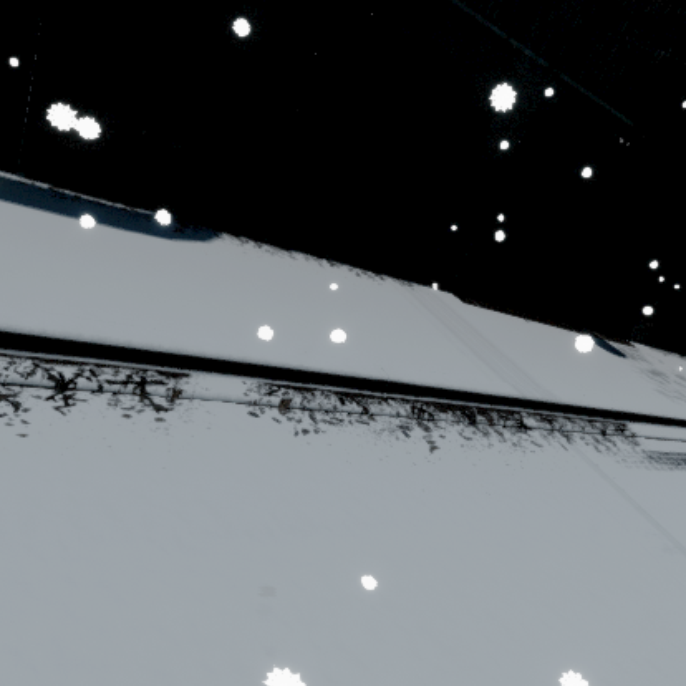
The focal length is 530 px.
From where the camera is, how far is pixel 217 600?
10.9 feet

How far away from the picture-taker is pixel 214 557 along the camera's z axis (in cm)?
360

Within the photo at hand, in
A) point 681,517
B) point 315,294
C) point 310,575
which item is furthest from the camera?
point 315,294

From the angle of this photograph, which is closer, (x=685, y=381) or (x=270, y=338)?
(x=270, y=338)

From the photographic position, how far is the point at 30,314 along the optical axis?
4921 mm

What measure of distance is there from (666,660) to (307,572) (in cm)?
312

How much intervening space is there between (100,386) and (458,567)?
333 cm

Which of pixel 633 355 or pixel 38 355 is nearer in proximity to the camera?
pixel 38 355

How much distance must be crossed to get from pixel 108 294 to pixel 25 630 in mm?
3616

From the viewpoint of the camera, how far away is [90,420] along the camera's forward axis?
4410 millimetres

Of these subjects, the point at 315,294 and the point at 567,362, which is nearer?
the point at 315,294

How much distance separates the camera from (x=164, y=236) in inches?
319

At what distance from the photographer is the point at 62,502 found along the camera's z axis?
363 cm

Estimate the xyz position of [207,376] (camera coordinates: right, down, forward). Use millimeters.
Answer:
(-1280, 339, 5417)

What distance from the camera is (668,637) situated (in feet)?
14.1

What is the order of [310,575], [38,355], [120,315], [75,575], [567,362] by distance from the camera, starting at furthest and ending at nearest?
[567,362]
[120,315]
[38,355]
[310,575]
[75,575]

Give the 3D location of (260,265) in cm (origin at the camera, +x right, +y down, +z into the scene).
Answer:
(-121, -119, 849)

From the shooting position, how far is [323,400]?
19.0 ft

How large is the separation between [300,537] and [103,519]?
4.27 ft

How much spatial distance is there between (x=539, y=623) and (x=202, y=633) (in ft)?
8.27

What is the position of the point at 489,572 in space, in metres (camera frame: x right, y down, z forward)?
(1.25, 1.93, 4.31)

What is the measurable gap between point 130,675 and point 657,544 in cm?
548

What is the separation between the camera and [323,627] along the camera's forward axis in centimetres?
338
